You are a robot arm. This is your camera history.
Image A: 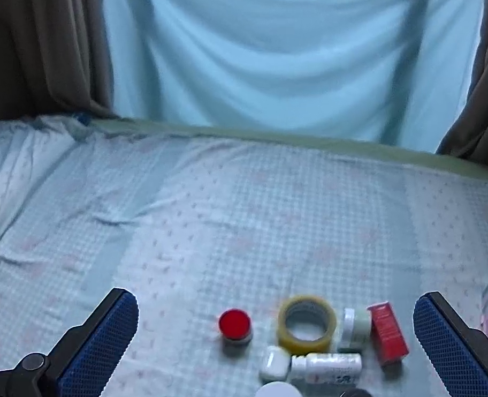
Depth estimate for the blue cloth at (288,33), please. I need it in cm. I'd say 95.7cm.
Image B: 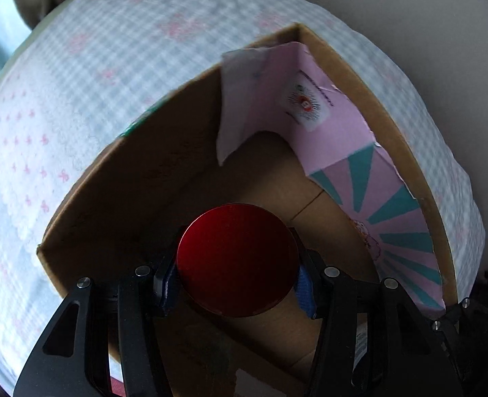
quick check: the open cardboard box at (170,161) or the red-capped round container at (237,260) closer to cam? The red-capped round container is the nearer one.
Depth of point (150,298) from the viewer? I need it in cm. That's 6.6cm.
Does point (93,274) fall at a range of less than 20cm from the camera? yes
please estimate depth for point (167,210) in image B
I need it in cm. Maybe 15.4cm.
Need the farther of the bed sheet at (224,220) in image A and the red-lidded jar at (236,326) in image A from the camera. That's the bed sheet.
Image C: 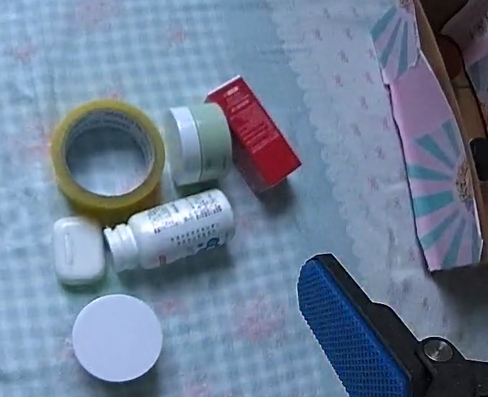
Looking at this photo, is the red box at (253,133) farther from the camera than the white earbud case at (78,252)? yes
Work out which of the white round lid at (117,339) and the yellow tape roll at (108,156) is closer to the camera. The white round lid, I think.
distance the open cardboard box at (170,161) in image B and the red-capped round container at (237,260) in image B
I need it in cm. Around 6.1cm, point to point.
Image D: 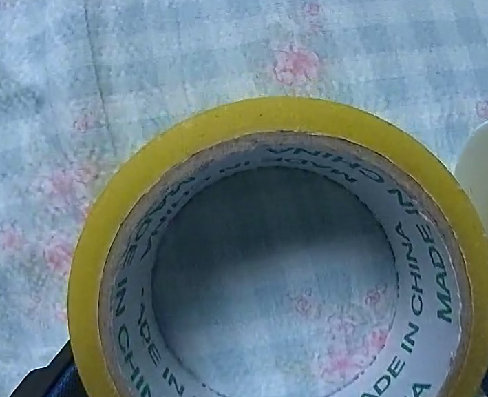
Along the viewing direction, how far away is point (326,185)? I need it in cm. That's 11.9cm.
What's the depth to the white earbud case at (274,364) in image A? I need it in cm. About 45.9cm.
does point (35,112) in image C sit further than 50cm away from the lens no
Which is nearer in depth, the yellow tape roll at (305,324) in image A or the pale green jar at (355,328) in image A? That's the pale green jar.
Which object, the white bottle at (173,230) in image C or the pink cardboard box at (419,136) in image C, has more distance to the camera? The pink cardboard box is further.
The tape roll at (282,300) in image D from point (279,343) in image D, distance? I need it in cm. Straight line: 1.3cm.
